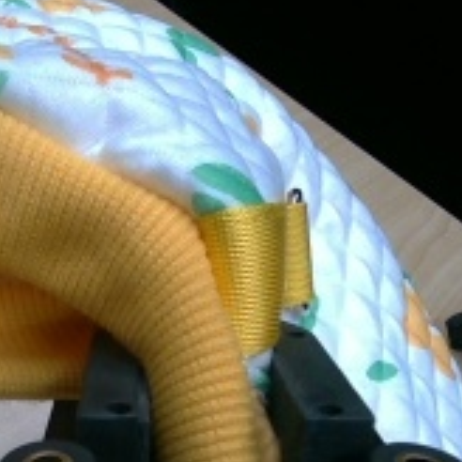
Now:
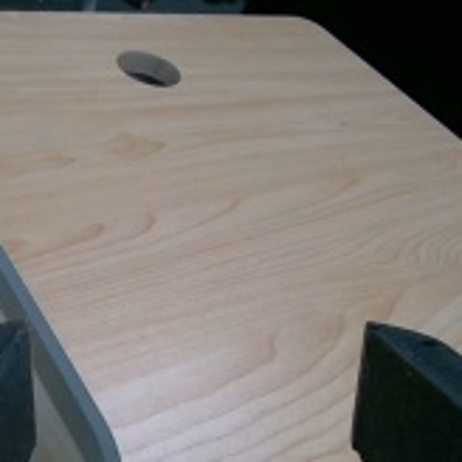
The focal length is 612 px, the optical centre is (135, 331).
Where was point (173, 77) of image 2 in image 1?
out of view
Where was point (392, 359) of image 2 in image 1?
on the gripper
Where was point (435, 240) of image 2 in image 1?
hidden
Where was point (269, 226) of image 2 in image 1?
hidden
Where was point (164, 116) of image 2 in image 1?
out of view
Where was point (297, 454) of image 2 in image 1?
out of view
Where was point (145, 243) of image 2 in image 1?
out of view
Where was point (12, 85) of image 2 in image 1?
out of view
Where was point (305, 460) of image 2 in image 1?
out of view
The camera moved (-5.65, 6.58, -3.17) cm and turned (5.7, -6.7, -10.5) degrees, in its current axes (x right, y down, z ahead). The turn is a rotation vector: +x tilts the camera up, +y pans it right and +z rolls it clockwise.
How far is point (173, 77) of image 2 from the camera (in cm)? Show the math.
Same point in image 1: out of view, so can't triangulate
Depth ≈ 45.4 cm
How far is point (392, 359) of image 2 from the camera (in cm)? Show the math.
Same point in image 1: it moves with the camera, so can't triangulate
Depth ≈ 9.0 cm
